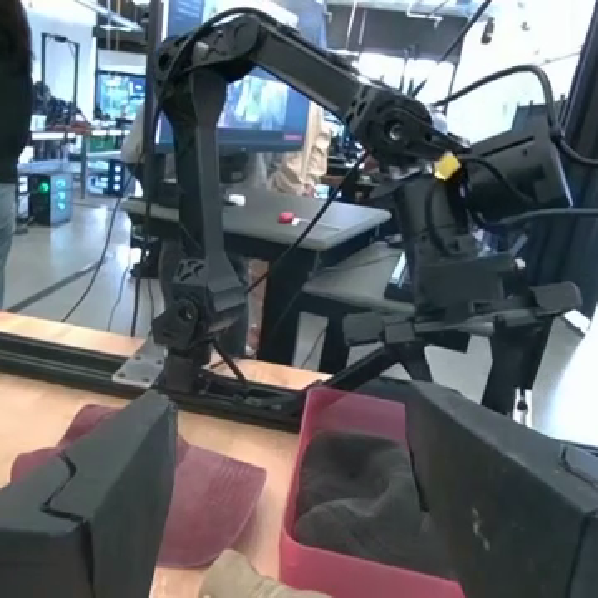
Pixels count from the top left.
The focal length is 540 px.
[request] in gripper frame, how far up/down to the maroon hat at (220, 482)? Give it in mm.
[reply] Down: 247 mm
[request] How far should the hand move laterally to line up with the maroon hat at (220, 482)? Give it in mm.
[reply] Left: 26 mm
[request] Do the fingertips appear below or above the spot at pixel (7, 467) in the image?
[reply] Above
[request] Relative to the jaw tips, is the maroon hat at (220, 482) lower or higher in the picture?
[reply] Lower
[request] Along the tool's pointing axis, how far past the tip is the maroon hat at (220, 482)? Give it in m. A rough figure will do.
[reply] Approx. 0.29 m
